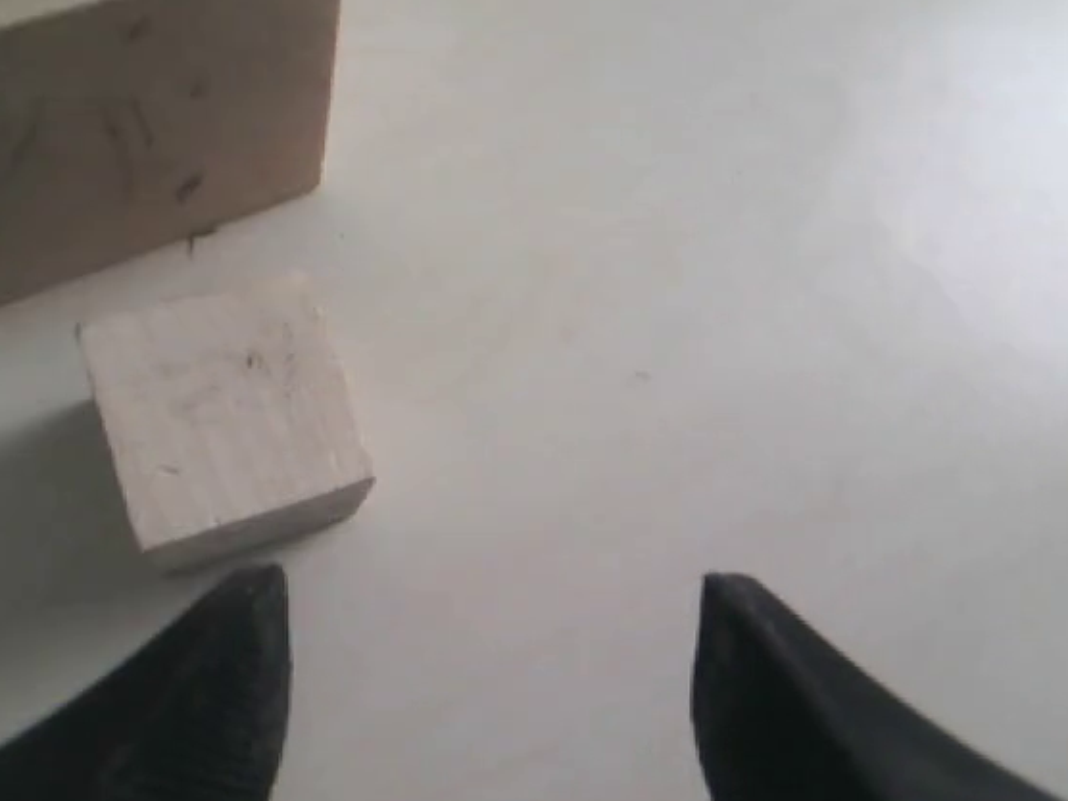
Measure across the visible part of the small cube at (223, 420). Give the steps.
Real size ≈ 3.8 cm
Opposite edges: (112, 453), (346, 384)
Apparent size = sqrt((346 - 112)^2 + (453 - 384)^2) = 244 px
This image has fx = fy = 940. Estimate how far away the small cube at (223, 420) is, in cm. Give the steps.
Distance = focal length * real size / apparent size = 940 * 3.8 / 244 = 14.6 cm
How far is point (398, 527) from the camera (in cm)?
19.4
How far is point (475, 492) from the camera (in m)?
0.200
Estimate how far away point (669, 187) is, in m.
0.237
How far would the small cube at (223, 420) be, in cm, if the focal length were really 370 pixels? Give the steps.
Distance = focal length * real size / apparent size = 370 * 3.8 / 244 = 5.8 cm
